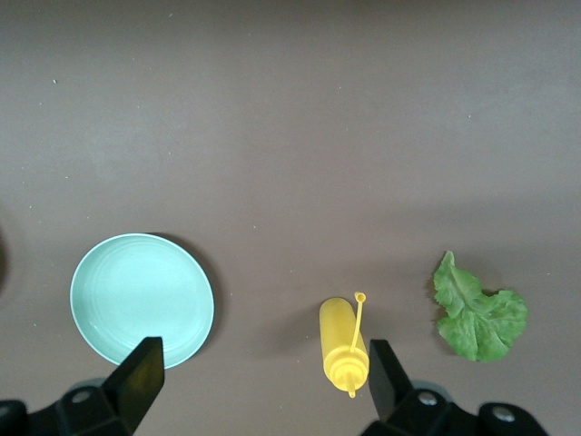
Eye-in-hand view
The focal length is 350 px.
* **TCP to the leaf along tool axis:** 300 mm.
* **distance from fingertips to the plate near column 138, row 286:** 389 mm.
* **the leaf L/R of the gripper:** Right.
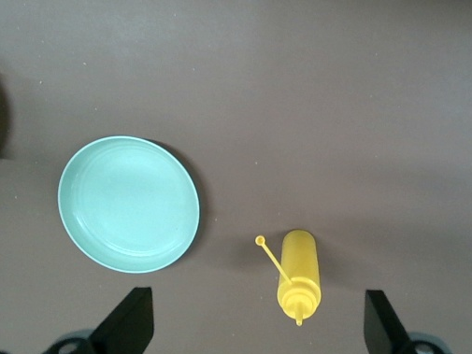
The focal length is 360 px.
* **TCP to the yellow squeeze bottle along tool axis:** 207 mm.
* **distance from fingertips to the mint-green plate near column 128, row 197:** 410 mm.
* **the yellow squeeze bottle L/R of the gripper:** Right.
